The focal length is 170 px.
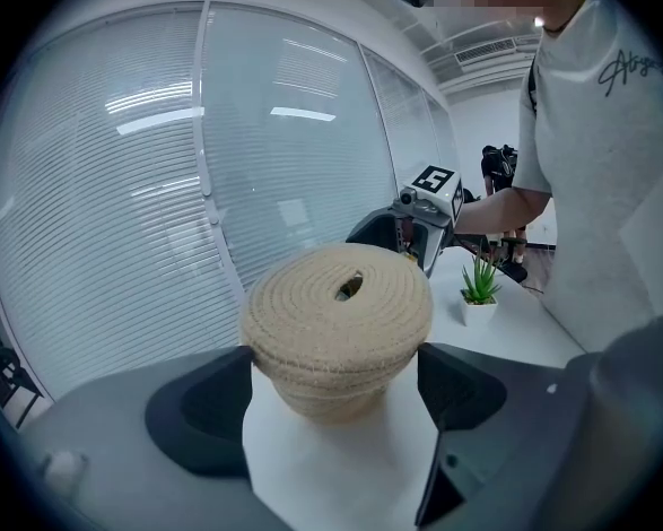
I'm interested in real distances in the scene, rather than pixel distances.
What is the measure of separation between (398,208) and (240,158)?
58.1 centimetres

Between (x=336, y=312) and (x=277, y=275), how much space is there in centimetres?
5.8

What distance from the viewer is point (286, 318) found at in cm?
10.5

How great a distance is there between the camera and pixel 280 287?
12.4cm

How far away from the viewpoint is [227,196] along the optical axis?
51.4 centimetres

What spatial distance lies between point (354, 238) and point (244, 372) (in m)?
0.239

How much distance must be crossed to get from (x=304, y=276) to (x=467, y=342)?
248mm

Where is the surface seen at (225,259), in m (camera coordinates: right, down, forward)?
(-0.364, -0.021, 0.535)

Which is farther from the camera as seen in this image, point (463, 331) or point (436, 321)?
point (436, 321)

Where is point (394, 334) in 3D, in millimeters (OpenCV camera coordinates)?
(41, 46, 103)

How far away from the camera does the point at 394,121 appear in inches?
39.16

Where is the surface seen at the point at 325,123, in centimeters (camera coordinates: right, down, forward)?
(-3.5, -69.4, 69.0)

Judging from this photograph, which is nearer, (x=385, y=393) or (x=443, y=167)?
(x=385, y=393)

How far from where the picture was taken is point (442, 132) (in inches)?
63.49

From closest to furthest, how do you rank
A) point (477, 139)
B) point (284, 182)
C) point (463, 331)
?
point (463, 331)
point (284, 182)
point (477, 139)

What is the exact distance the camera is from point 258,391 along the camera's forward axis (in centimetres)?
19.8

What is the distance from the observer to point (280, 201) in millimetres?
631

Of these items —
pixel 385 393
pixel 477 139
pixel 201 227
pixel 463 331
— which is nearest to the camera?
pixel 385 393

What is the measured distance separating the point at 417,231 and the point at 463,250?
45.2cm

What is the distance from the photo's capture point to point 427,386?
0.074 meters

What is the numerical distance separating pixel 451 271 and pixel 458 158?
2.920 meters

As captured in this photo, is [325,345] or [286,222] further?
[286,222]

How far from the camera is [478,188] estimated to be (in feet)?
6.721
